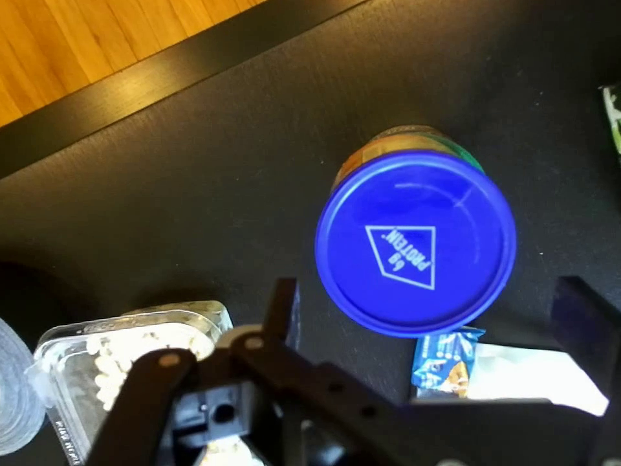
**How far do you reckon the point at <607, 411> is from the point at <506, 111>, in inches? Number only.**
10.2

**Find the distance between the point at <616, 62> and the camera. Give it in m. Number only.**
0.282

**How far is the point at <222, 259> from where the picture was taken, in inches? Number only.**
14.5

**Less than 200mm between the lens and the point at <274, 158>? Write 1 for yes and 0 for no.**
0

